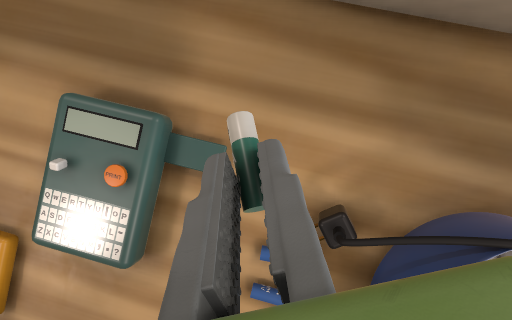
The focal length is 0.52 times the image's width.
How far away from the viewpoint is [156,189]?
0.874ft

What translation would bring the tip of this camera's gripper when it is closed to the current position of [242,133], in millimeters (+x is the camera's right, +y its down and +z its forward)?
(-2, -8, -12)

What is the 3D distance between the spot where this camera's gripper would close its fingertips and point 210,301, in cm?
8.7

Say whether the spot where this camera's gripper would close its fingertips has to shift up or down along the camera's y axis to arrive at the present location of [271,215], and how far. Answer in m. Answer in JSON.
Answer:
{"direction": "down", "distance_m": 0.022}

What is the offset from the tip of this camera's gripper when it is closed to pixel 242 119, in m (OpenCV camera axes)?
(-0.002, -0.015, -0.009)

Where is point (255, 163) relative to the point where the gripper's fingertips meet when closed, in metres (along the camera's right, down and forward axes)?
(0.004, 0.007, -0.017)

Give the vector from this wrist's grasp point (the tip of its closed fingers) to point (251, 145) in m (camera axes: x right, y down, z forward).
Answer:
(0.002, -0.002, -0.014)

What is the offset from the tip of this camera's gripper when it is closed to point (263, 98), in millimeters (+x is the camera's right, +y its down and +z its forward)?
(12, -55, 122)

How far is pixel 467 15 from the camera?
23.2 cm

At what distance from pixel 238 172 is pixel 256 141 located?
18 mm

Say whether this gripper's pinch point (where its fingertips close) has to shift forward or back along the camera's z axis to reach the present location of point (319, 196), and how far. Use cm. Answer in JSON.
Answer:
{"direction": "forward", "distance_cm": 11.9}

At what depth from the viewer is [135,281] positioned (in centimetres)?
28.5

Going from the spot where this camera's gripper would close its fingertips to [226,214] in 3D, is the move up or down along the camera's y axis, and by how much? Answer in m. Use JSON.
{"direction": "down", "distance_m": 0.024}

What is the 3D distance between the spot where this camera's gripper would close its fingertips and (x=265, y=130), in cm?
12.5

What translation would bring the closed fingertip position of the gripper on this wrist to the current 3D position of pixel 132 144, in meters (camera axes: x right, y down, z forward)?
(-0.105, -0.008, 0.098)

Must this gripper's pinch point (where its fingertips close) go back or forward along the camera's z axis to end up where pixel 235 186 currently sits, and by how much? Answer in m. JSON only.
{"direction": "back", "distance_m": 0.023}

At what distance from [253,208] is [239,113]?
4.8 centimetres

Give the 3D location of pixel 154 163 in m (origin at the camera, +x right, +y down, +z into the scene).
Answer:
(-0.093, 0.003, 0.251)

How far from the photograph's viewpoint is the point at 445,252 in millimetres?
200
